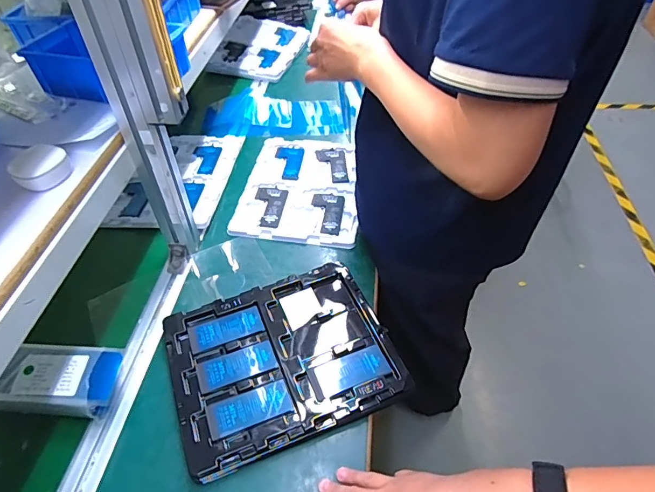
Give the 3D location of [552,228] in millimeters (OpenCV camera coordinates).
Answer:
(945, -74, 1857)

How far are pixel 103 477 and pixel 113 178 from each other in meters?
0.359

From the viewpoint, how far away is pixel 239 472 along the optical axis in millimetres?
473

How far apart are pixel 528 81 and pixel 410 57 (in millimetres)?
199

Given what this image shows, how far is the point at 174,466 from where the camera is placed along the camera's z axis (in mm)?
480

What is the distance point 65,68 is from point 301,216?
1.355 ft

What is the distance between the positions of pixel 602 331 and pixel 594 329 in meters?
0.022

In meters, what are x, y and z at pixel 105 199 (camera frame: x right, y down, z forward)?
(-0.282, -0.058, 0.529)

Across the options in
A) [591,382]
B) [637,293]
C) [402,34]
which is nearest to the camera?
[402,34]

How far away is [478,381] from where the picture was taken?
1.381 meters

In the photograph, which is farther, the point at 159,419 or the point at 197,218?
the point at 197,218

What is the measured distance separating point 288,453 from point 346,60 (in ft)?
1.568

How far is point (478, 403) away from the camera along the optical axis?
4.423ft

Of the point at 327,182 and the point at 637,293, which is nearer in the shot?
the point at 327,182

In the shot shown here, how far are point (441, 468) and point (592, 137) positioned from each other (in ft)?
6.240

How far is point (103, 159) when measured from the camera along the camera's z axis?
1.678 feet

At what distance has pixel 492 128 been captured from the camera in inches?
14.33

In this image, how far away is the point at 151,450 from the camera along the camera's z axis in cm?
49.1

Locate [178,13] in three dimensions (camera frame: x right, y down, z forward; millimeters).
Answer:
(-255, -395, 714)

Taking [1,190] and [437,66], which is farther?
[1,190]

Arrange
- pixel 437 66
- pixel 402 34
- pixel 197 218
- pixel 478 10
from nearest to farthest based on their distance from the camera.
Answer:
pixel 478 10
pixel 437 66
pixel 402 34
pixel 197 218

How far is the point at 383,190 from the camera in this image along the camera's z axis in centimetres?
59.5

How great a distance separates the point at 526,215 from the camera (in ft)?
1.993
